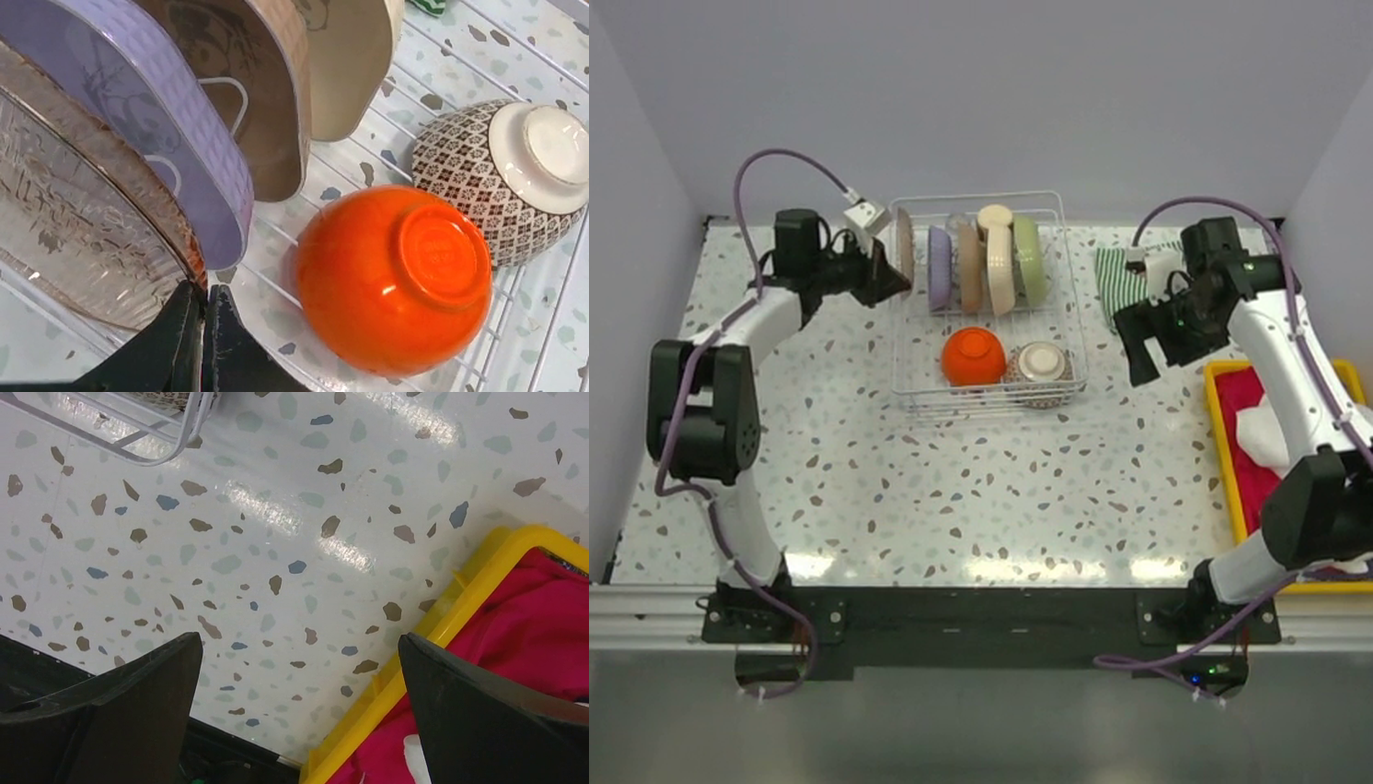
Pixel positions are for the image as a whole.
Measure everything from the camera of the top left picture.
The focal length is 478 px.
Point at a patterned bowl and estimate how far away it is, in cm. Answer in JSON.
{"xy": [507, 169], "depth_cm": 27.2}
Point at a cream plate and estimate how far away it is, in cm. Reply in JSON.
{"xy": [335, 12], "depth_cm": 24.6}
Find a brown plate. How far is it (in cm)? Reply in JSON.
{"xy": [212, 36], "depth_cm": 23.6}
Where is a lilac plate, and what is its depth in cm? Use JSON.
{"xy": [151, 121], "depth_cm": 22.5}
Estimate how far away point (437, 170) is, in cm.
29.9
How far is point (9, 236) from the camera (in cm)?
17.0
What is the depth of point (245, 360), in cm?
8.7
